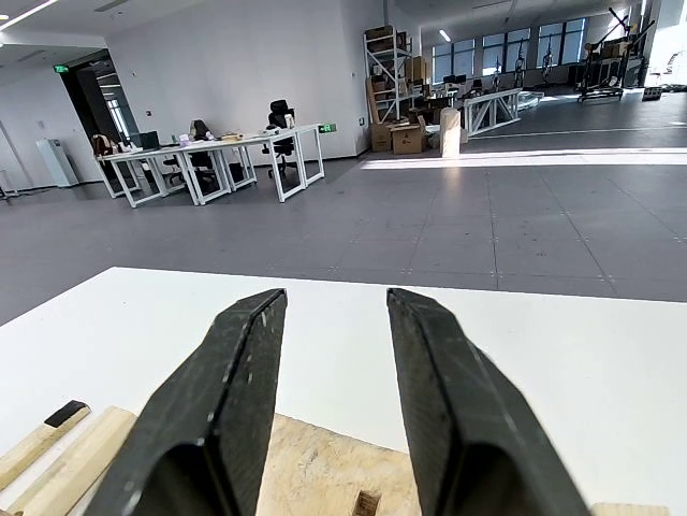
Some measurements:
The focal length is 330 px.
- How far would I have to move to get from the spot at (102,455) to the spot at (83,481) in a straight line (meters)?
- About 0.020 m apart.
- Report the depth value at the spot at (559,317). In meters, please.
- Close to 0.334 m.
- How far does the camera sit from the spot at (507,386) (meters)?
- The camera is 0.063 m from the spot at (507,386).
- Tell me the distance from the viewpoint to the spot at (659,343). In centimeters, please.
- Looks like 28.6 cm.
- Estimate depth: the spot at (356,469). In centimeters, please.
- Approximately 20.6 cm.
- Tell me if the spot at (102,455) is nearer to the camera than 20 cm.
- no
